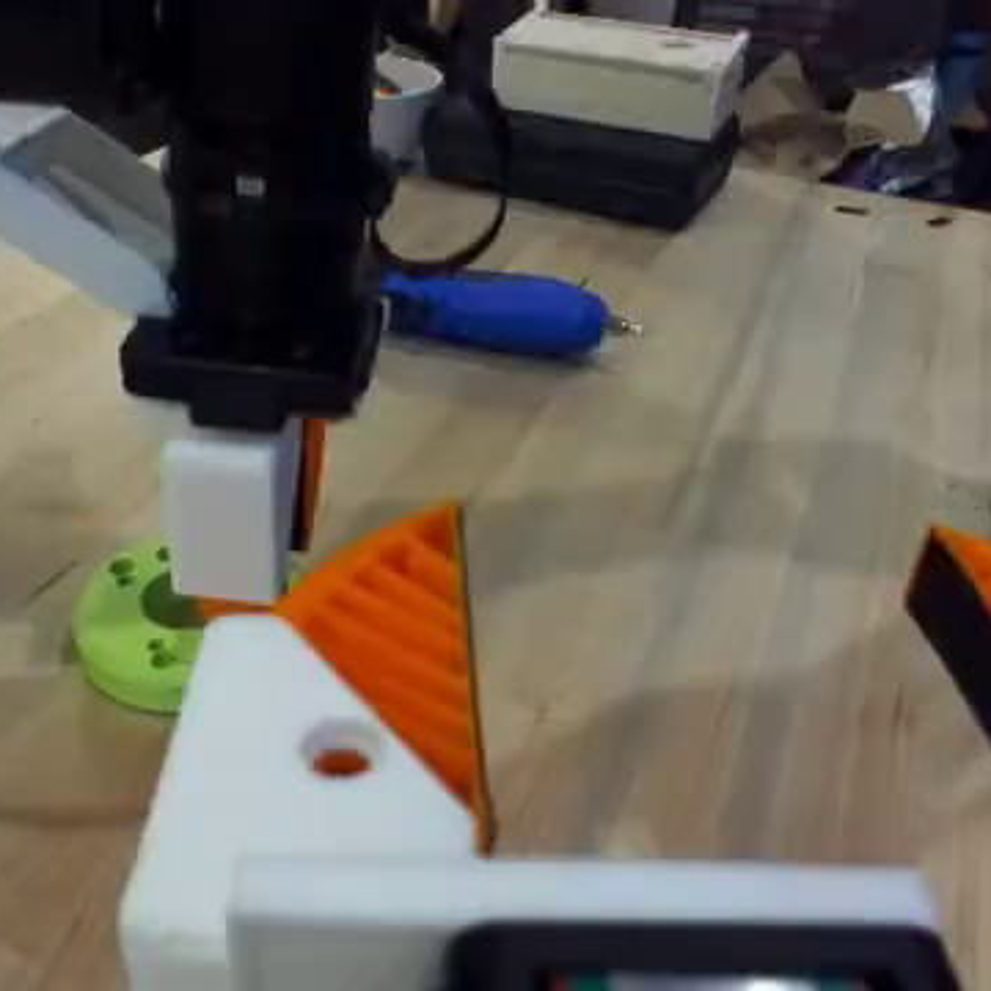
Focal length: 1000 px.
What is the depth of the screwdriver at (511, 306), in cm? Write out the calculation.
True size: about 4.5 cm
Opposite edges: (506, 350), (515, 273)
Size in pixels = sqrt((515 - 506)^2 + (350 - 273)^2) = 78 px
Depth = focal length * true size / size in pixels = 1000 * 4.5 / 78 = 57.7 cm
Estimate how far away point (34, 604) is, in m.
0.41
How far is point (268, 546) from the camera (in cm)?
31.4
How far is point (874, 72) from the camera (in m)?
1.67
